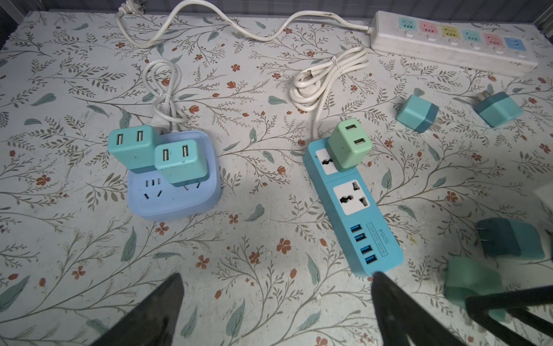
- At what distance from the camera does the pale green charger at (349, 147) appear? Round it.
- 20 cm
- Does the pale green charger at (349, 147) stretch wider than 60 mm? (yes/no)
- No
